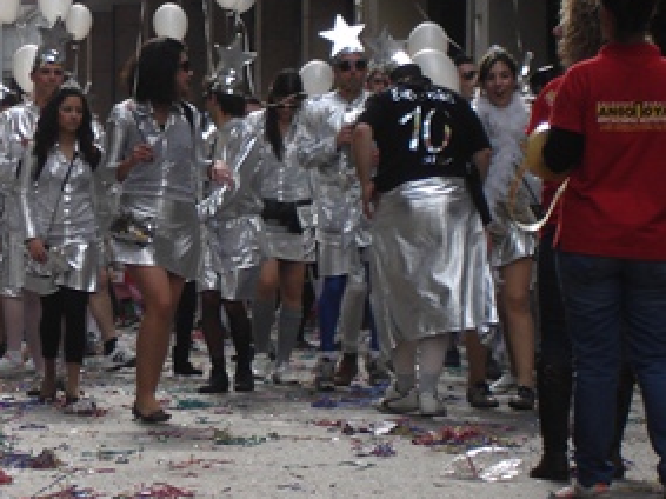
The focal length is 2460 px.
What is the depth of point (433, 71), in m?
15.633
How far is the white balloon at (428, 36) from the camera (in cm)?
1835.9
